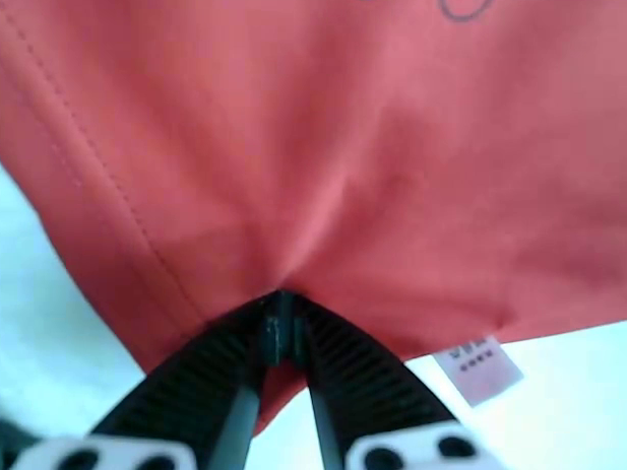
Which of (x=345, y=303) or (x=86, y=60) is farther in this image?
(x=345, y=303)

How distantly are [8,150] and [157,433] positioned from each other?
2.48 inches

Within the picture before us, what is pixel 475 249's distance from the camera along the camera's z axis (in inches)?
5.02

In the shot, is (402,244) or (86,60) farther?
(402,244)

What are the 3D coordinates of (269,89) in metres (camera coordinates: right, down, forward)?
(-0.010, -0.034, 0.108)

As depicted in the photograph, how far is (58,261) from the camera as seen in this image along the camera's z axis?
105mm

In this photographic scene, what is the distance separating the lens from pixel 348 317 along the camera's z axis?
131 mm

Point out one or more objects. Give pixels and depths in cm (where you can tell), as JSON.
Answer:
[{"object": "red shirt", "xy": [372, 175], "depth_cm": 12.1}, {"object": "small white label", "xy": [478, 366]}]

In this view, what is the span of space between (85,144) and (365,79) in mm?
64

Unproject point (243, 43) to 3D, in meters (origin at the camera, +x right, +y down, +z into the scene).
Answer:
(-0.016, -0.043, 0.102)

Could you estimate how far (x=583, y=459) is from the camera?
16.1 centimetres

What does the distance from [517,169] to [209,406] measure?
0.093 meters

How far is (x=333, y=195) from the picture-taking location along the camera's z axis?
12.0 cm

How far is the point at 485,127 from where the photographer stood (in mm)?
112

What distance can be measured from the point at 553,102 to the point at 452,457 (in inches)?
3.29

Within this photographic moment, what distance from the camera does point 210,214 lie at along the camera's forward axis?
116mm

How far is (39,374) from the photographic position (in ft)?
0.385

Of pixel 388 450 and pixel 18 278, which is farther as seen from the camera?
pixel 18 278
